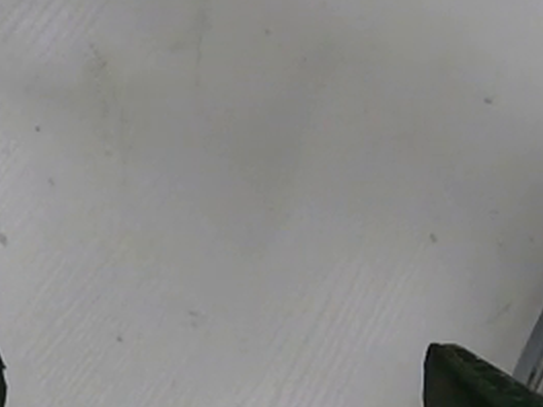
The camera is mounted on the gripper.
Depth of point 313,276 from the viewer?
38.0 cm.
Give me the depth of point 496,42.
46.3 cm.
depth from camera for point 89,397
32.5 cm.
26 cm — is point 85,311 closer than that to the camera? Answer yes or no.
No.
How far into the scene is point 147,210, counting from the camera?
35.7 cm.
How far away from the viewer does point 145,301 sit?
34.6 cm.
